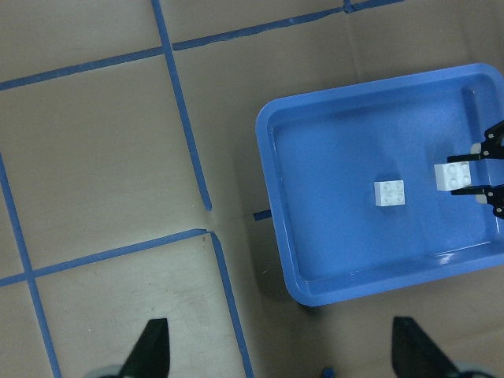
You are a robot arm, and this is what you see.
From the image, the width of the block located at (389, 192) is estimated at 1.4 in.
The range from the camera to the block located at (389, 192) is 18.7 in.
